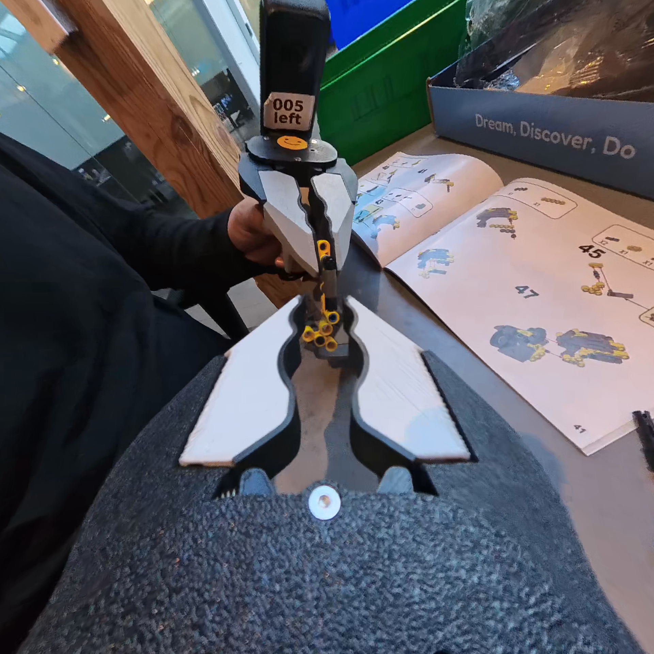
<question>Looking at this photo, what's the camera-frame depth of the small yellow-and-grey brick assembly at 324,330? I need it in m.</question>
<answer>Estimated at 0.16 m.</answer>
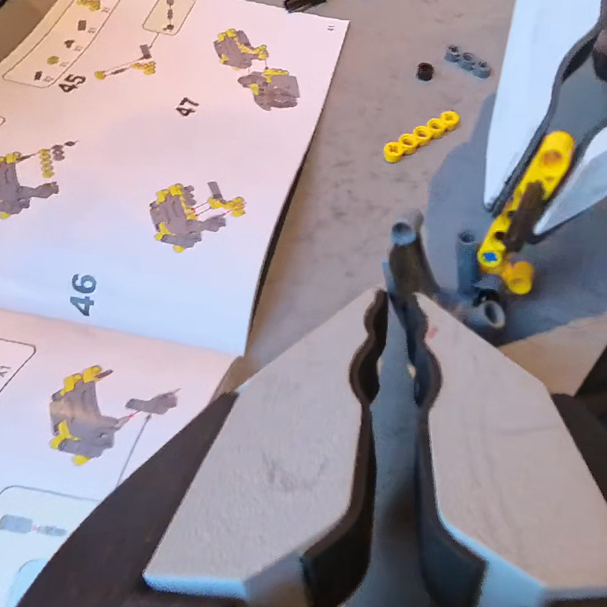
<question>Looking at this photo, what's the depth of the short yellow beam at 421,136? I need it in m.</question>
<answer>Estimated at 0.22 m.</answer>
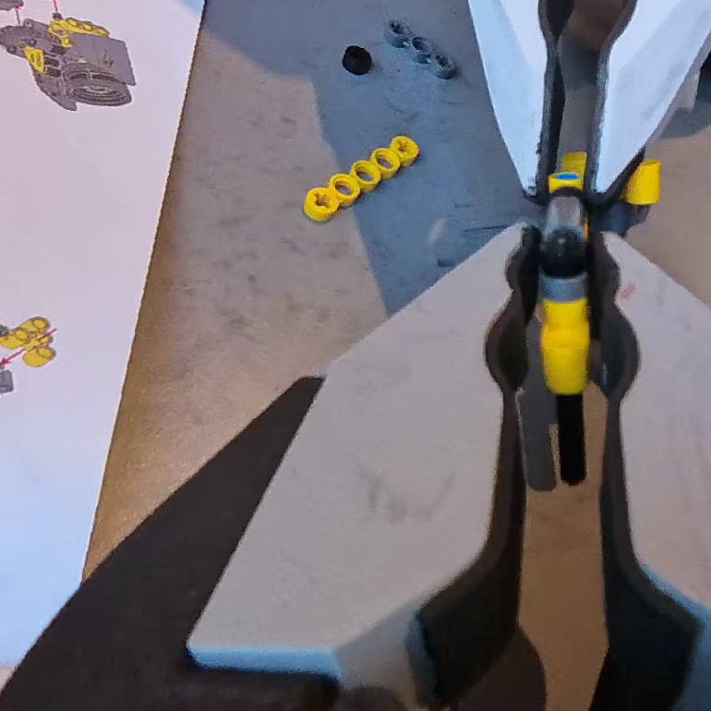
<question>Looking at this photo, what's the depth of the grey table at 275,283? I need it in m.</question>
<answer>Estimated at 0.18 m.</answer>
